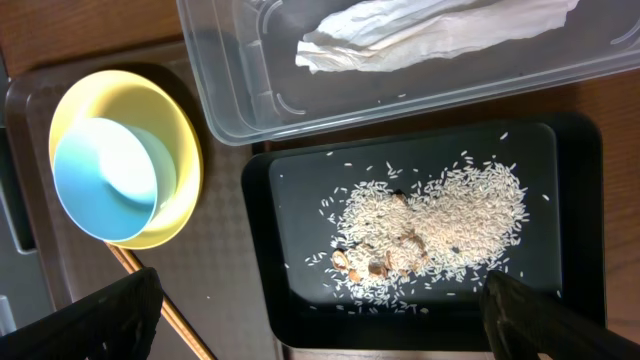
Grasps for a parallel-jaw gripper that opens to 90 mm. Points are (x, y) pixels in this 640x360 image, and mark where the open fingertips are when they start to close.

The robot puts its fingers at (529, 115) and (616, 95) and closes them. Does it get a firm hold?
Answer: No

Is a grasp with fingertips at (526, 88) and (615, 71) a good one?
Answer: No

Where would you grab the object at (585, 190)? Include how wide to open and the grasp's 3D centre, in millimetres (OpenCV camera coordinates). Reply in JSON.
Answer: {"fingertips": [[541, 210], [621, 191]], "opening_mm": 56, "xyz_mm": [208, 18, 254]}

